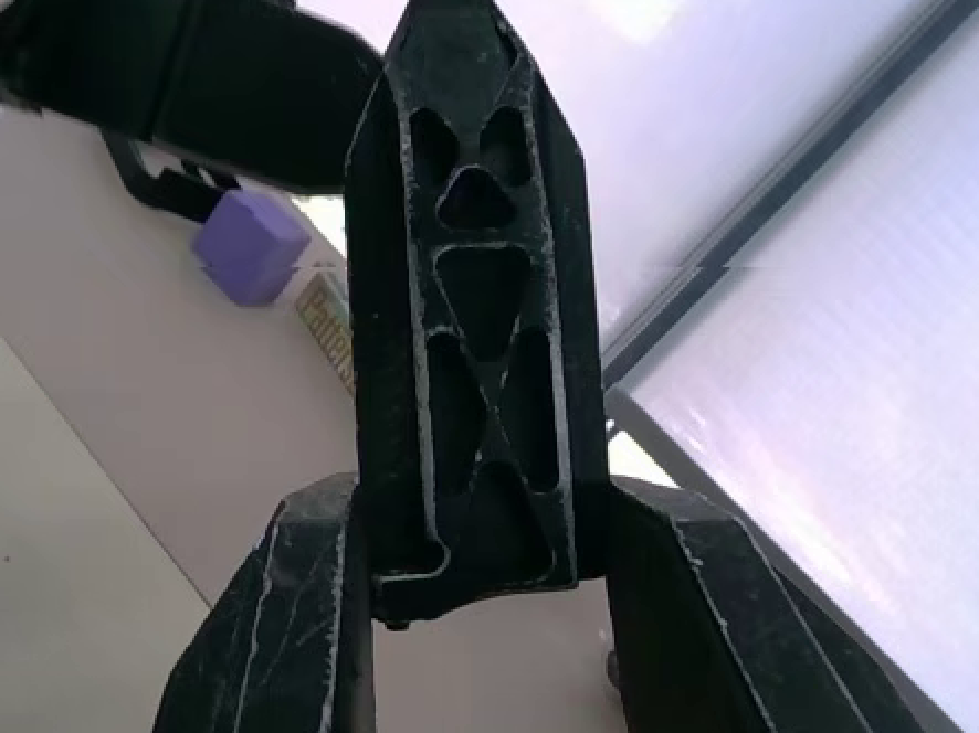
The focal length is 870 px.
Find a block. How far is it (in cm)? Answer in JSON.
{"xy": [250, 246], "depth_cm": 55.9}
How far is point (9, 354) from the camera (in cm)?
37.1
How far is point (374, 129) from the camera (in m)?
0.10
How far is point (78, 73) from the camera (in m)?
0.14
